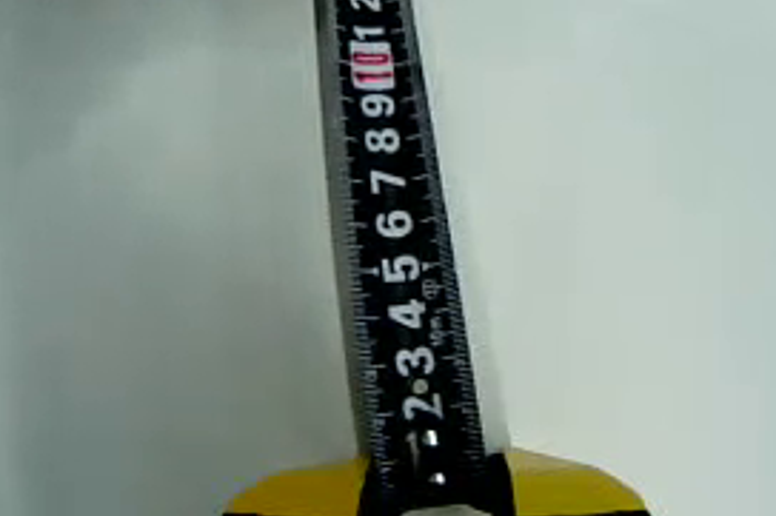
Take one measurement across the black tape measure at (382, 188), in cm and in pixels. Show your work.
Physical size: about 2.2 cm
Edges: (333, 196), (437, 180)
Apparent size = sqrt((437 - 333)^2 + (196 - 180)^2) = 105 px
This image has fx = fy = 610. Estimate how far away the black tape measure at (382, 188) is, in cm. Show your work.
Depth = focal length * physical size / apparent size = 610 * 2.2 / 105 = 12.8 cm
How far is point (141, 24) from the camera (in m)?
0.163
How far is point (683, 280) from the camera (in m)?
0.135
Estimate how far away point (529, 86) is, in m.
0.152
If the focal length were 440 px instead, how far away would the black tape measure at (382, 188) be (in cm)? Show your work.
Depth = focal length * physical size / apparent size = 440 * 2.2 / 105 = 9.2 cm
